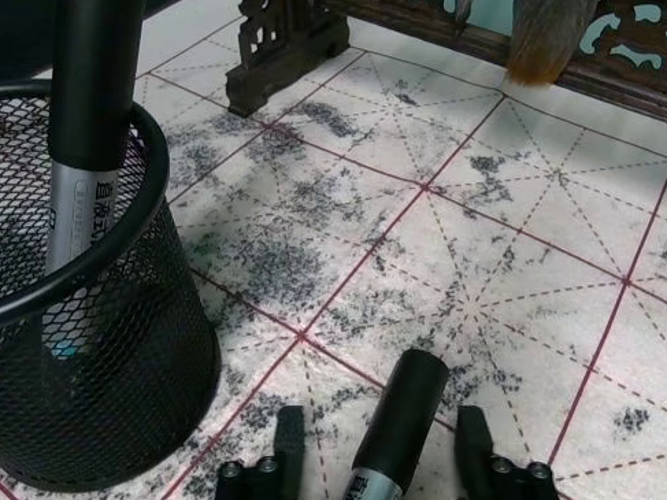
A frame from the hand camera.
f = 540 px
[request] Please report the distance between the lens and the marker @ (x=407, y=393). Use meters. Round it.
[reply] Looks like 0.18 meters.
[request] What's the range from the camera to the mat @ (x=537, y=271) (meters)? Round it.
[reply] 0.23 meters.
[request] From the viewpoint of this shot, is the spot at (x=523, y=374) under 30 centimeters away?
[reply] Yes
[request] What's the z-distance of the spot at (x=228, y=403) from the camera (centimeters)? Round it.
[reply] About 19 centimeters.
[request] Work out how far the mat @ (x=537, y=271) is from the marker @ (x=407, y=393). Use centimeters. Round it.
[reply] Approximately 9 centimeters.
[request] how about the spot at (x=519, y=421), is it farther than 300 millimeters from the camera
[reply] No
